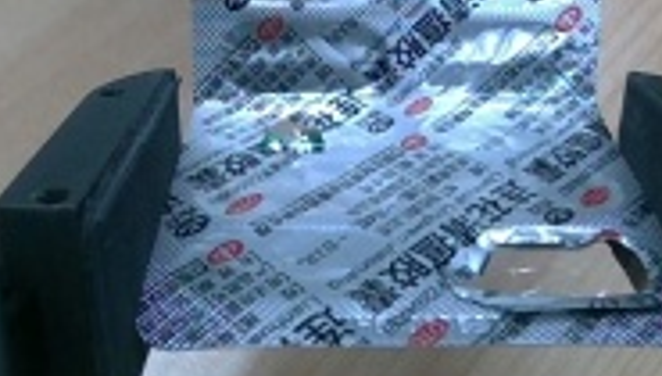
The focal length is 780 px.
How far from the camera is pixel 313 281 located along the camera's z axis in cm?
9.3

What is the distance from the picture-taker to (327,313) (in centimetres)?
9.0

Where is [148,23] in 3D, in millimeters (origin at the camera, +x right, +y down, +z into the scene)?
(-44, -40, 188)

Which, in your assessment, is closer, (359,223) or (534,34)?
(359,223)

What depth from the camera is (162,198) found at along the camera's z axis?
10.1 cm

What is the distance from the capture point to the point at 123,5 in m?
0.190

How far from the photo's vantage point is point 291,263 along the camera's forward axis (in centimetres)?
9.6

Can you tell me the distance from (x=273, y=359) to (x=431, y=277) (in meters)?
0.072

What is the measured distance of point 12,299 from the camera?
0.078 metres

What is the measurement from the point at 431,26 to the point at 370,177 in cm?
3.1

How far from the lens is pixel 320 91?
0.130 meters

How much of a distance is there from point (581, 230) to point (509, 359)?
6.7 cm

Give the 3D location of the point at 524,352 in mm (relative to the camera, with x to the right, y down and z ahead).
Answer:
(39, 33, 158)

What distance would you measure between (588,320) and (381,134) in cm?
4.4

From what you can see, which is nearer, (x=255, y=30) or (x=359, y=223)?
(x=359, y=223)

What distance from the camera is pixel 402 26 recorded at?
12.5cm

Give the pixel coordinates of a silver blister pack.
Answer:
(398, 94)

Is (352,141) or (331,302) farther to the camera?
(352,141)
